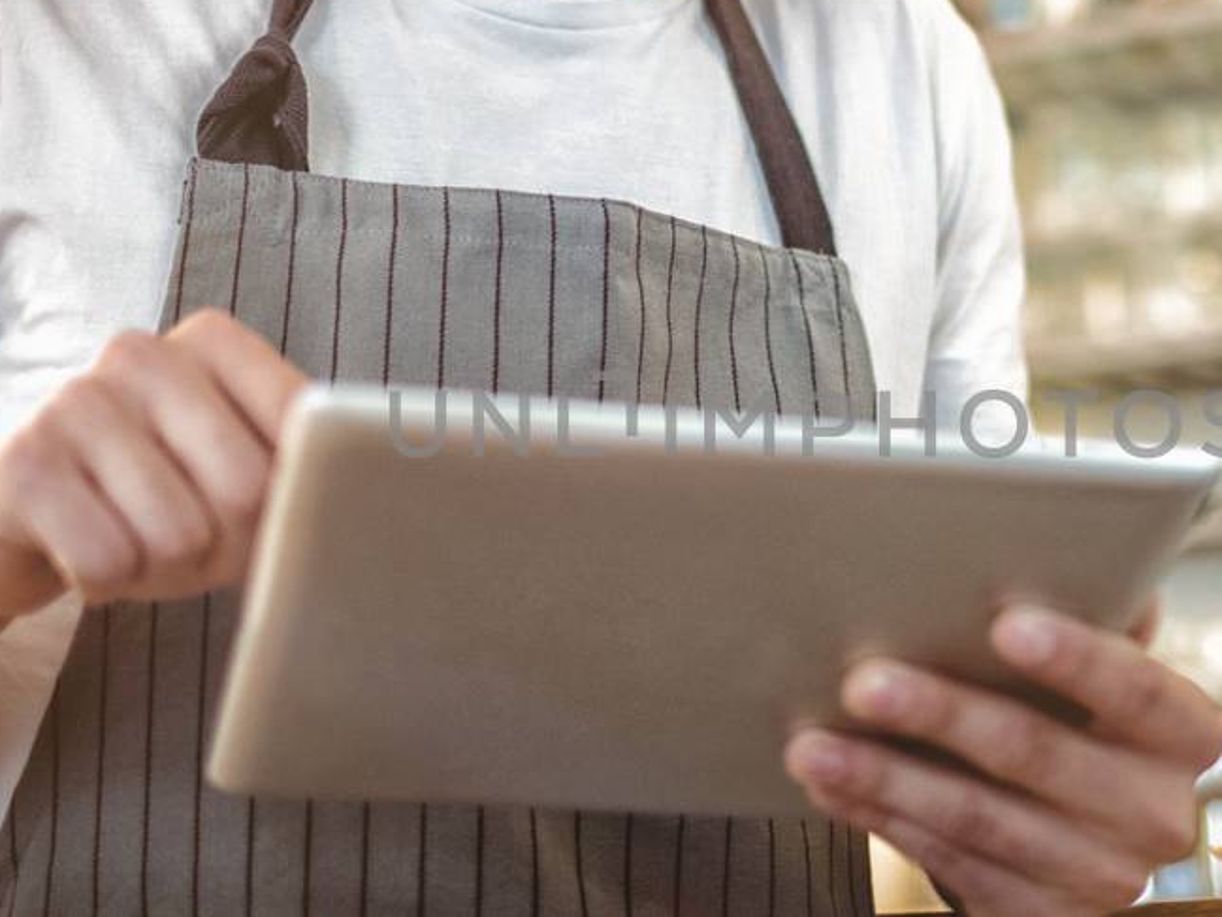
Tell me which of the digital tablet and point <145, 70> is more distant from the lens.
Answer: point <145, 70>
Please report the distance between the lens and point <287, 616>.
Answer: 0.829 m
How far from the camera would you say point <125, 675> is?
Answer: 1.076 m
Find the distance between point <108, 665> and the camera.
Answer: 1.080 m
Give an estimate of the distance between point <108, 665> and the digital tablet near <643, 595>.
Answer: 0.317 m
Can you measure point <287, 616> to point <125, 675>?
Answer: 0.270 m
